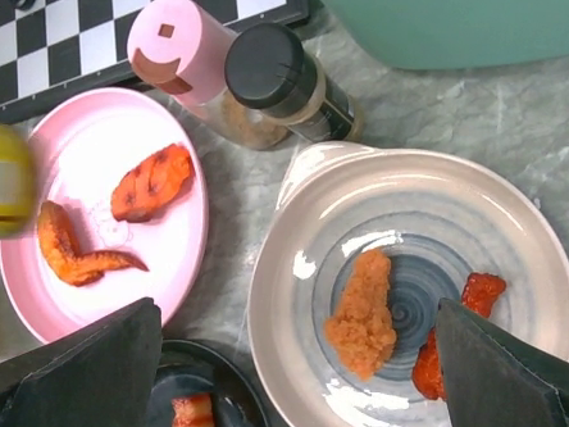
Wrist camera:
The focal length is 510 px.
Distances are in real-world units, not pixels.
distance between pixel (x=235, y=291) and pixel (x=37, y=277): 0.177 m
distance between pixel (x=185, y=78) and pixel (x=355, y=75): 0.122 m
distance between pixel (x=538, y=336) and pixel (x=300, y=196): 0.156 m
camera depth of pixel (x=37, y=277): 0.414 m
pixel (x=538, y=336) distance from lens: 0.255 m
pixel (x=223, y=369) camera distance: 0.329 m
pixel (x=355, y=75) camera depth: 0.332 m
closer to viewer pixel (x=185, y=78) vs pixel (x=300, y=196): pixel (x=185, y=78)
